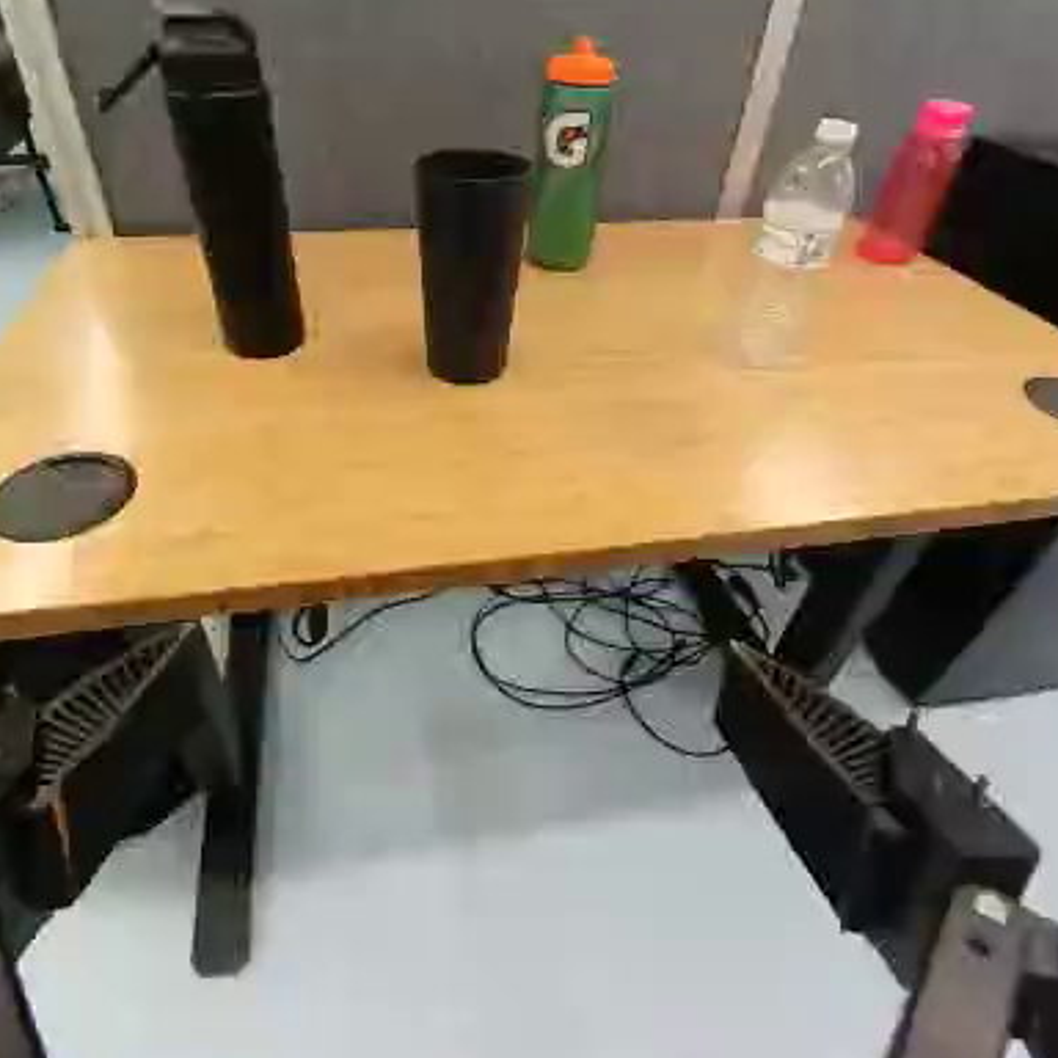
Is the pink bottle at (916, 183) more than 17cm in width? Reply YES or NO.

NO

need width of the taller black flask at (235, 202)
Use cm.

~6.9cm

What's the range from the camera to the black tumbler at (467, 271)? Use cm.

~49.9cm

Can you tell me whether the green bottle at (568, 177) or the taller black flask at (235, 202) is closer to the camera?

the taller black flask

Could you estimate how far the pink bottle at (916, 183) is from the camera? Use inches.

~29.3in

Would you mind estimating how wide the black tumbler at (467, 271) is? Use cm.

~7.5cm

